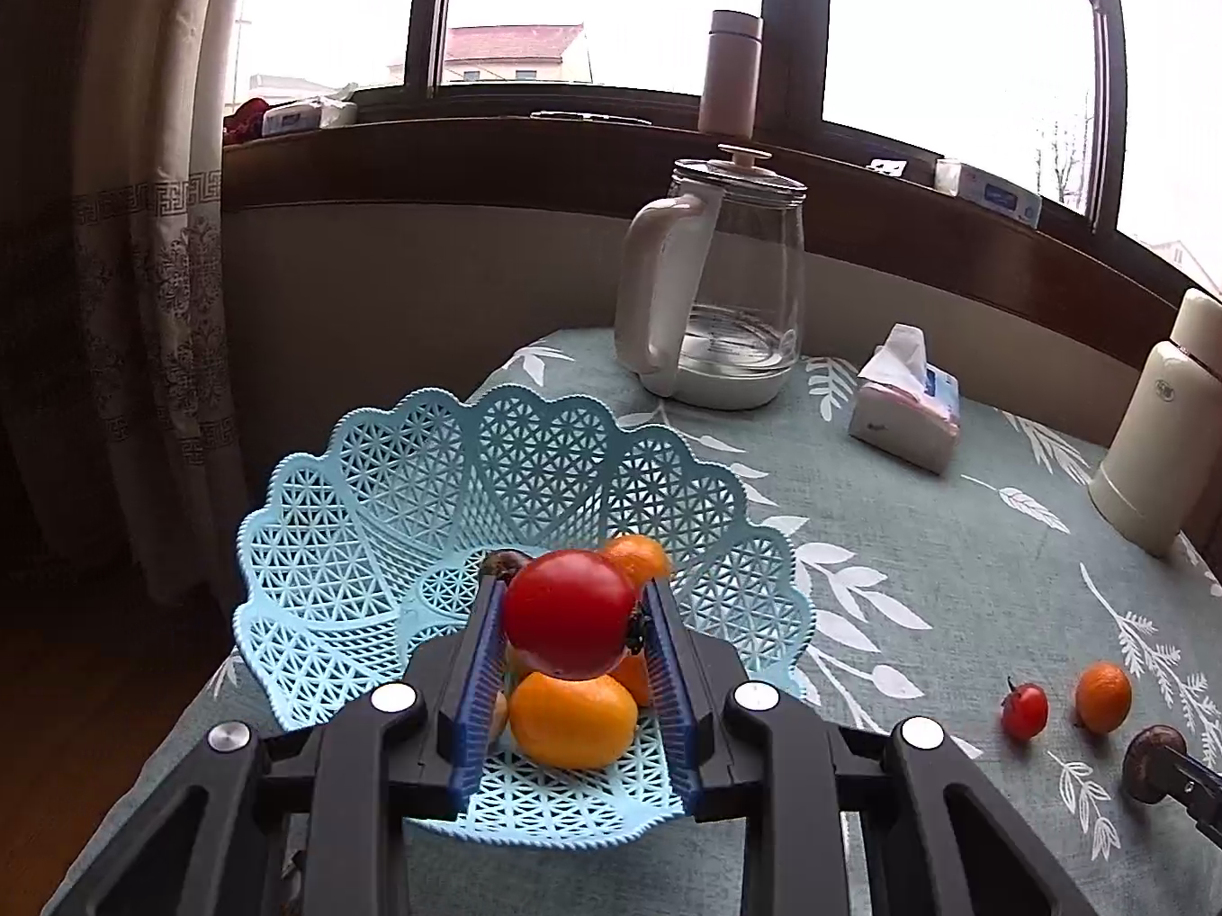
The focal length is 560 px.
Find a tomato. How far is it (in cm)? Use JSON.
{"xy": [568, 606], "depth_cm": 10.9}
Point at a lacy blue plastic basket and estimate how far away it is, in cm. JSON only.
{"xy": [363, 550], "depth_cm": 23.0}
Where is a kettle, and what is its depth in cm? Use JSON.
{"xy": [708, 298], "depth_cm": 41.8}
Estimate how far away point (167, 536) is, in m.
0.915
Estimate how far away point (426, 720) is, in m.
0.078
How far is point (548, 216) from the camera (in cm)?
62.4
